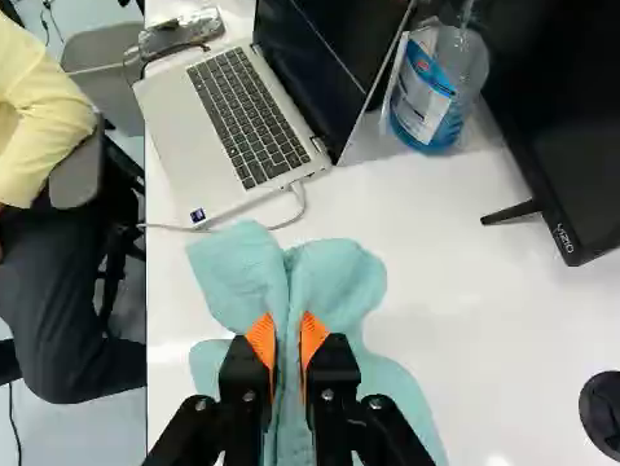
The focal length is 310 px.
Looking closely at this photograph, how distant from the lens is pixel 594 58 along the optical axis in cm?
30.1

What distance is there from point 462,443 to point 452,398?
0.043 metres

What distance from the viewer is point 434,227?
16.43 inches

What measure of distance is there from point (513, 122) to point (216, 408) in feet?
1.491

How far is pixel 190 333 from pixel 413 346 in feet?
0.861

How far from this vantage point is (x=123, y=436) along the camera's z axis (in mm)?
955

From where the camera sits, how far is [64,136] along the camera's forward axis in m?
0.552

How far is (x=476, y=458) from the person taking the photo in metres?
0.297

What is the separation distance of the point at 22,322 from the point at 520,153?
84.3cm

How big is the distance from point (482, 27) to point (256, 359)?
1.362ft

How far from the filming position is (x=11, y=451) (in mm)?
928

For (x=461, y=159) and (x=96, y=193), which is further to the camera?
(x=96, y=193)

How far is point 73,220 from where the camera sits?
2.018ft

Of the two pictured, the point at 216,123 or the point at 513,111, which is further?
the point at 216,123

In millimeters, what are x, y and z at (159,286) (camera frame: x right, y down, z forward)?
(-196, 70, 384)

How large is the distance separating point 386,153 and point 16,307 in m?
0.718

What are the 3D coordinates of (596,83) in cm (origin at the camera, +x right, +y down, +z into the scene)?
(25.1, -13.0, 30.4)

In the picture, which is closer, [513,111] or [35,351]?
[513,111]

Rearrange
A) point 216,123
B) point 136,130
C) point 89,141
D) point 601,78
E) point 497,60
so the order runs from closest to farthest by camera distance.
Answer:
point 601,78 < point 497,60 < point 216,123 < point 89,141 < point 136,130

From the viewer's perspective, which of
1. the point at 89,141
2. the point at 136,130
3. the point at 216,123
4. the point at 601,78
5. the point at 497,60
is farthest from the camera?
the point at 136,130

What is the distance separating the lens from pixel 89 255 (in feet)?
2.019

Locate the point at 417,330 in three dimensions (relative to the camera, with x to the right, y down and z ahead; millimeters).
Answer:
(123, 113, 356)

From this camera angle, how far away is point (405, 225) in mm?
419
